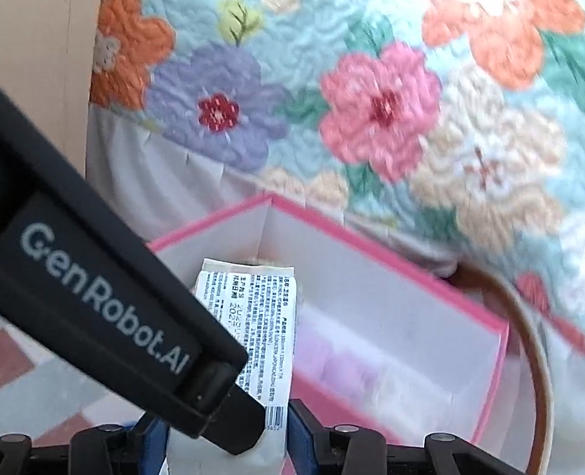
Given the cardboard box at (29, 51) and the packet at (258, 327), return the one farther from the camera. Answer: cardboard box
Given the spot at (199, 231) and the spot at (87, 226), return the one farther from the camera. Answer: spot at (199, 231)
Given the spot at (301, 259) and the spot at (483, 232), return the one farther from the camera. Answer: spot at (301, 259)
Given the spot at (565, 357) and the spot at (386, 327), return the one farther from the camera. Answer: spot at (386, 327)
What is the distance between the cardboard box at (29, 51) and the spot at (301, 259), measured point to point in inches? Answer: 14.0
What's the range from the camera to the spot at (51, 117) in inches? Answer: 15.2
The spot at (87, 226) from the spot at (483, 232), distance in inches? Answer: 15.8
